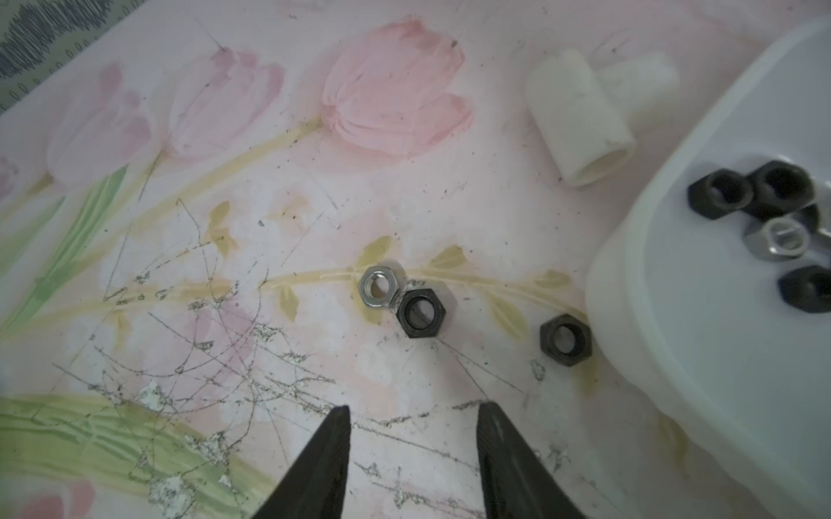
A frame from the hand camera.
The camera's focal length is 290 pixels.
<question>Find the left/right offset of the loose nuts located at [422, 312] relative to the tips of the gripper. A rough figure will do.</question>
<answer>right by 5 mm</answer>
<question>Forward gap along the gripper's axis between gripper tips and the loose nuts located at [422, 312]? A rough figure will do.</question>
<answer>around 70 mm</answer>
